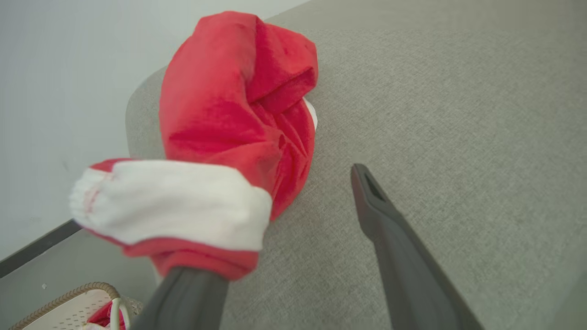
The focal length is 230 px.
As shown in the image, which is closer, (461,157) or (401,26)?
(461,157)

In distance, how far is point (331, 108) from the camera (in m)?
0.213

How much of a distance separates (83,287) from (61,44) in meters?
0.422

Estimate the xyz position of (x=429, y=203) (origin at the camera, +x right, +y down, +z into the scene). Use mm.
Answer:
(92, 27, 153)

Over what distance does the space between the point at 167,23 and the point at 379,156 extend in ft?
1.568

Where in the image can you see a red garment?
(229, 114)

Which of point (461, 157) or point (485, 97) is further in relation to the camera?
point (485, 97)

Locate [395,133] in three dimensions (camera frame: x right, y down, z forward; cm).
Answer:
(8.4, -2.5, 18.8)

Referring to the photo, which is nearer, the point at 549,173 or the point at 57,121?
the point at 549,173

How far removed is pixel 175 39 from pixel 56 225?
23.03 inches

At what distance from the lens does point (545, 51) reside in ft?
0.689

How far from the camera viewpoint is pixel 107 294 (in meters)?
0.362

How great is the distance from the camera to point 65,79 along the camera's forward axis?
404mm

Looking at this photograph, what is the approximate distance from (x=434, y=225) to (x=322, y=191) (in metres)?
0.075

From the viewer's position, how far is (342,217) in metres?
0.151

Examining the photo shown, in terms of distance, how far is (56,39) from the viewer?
0.360 metres

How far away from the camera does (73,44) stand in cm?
37.6

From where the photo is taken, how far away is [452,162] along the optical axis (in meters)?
0.167
